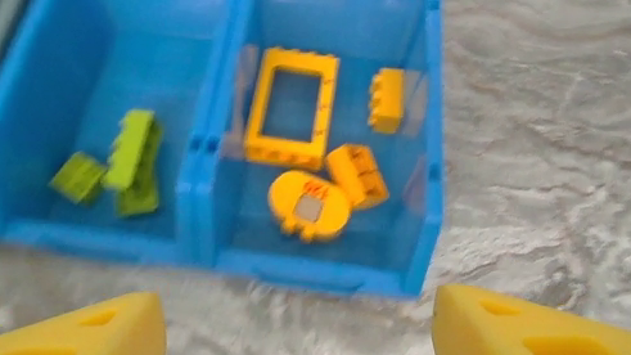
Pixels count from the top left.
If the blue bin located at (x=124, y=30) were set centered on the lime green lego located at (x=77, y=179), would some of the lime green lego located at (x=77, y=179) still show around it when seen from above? no
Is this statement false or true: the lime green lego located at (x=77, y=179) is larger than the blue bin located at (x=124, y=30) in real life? false
